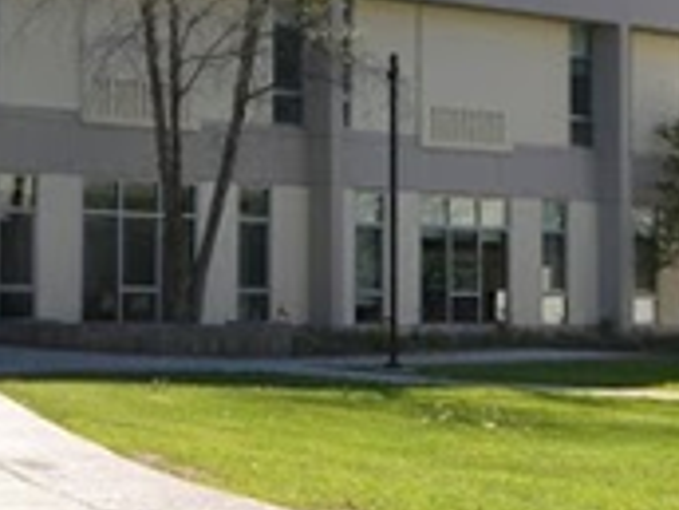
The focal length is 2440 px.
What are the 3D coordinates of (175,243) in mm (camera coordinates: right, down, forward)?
(-2631, -186, 37986)

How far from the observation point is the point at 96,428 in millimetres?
16646

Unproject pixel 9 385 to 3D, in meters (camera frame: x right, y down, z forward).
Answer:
(-3.23, 1.26, 23.44)

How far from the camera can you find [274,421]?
63.0 feet

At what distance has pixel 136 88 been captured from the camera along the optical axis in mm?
39517

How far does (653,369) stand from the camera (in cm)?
3407

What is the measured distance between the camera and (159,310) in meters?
38.9

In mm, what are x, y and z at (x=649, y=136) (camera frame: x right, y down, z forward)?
(5804, -2283, 48323)

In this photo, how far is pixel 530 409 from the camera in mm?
22875

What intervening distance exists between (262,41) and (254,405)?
17.9 meters

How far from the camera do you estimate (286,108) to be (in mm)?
42411

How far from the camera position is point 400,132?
43.4 meters

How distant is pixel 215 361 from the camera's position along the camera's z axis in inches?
1289
